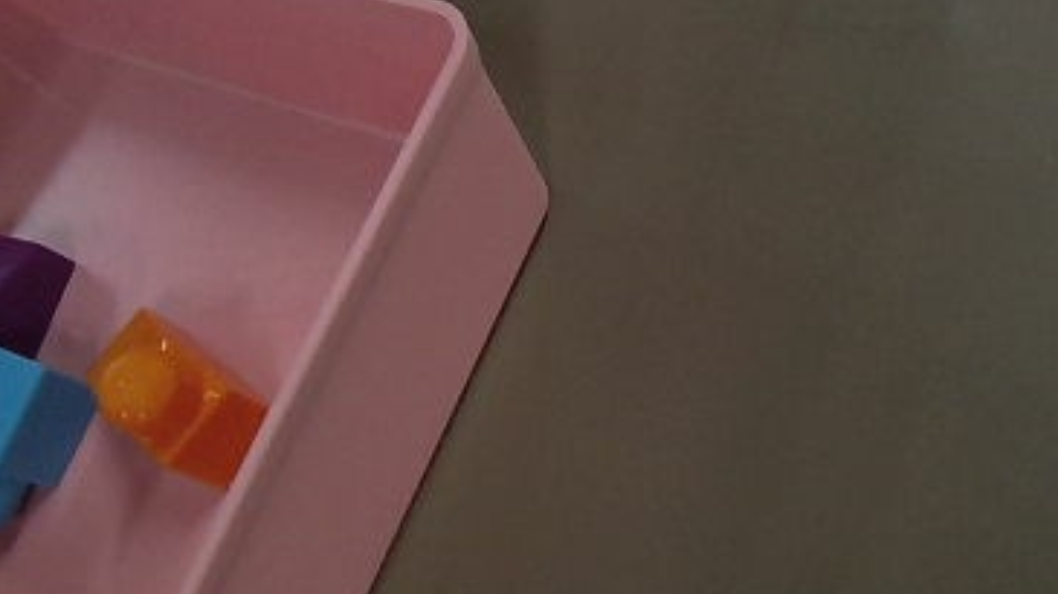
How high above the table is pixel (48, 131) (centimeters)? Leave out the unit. 0.0
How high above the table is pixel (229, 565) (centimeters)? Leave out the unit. 9.2
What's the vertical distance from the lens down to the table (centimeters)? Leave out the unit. 39.7
